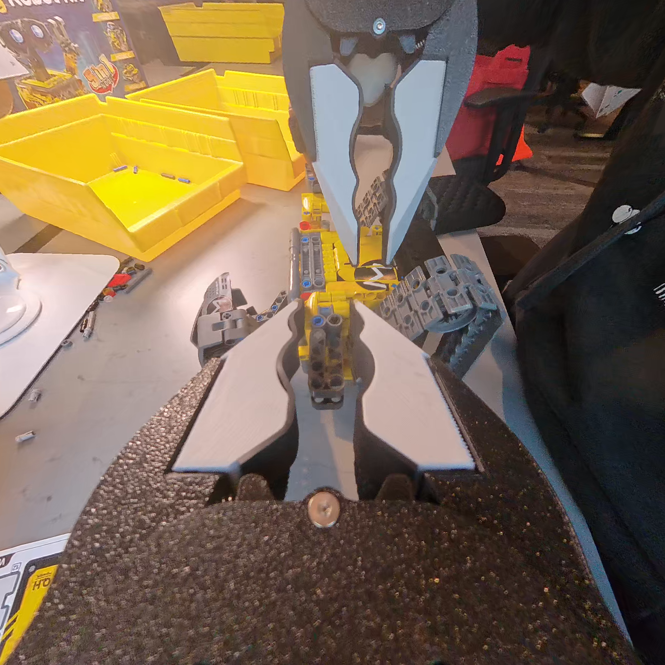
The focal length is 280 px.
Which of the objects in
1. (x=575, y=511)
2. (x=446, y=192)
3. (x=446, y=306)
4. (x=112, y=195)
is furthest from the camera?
(x=112, y=195)

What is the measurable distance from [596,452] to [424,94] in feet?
0.755

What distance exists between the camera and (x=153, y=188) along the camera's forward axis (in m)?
0.464

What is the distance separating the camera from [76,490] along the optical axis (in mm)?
196

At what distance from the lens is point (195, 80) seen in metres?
0.525

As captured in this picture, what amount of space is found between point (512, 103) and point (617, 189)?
882 mm

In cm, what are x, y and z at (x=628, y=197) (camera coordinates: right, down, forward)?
(19.8, -9.1, 18.7)

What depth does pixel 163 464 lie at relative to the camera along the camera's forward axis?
6.3 cm

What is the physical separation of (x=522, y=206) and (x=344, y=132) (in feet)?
7.055

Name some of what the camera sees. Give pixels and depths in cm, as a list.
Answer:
- grey tread (432, 298): 14.2 cm
- white base plate (54, 287): 31.7 cm
- grey table (144, 360): 26.2 cm

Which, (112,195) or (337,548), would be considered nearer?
(337,548)

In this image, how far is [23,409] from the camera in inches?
9.13

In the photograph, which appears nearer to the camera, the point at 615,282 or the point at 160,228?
the point at 615,282

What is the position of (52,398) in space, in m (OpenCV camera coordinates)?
(-0.239, 0.056, 0.238)

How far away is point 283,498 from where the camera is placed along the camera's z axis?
192 mm

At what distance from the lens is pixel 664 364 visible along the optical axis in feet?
0.493

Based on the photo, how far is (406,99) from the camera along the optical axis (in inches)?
5.61

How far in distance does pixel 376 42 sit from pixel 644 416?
244mm
